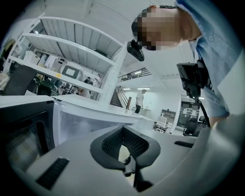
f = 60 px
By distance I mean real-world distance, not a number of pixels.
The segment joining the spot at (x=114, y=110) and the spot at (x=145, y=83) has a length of 434.6cm.
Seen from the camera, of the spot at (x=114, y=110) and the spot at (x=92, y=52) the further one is the spot at (x=92, y=52).
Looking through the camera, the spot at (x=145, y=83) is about 403.5cm away.
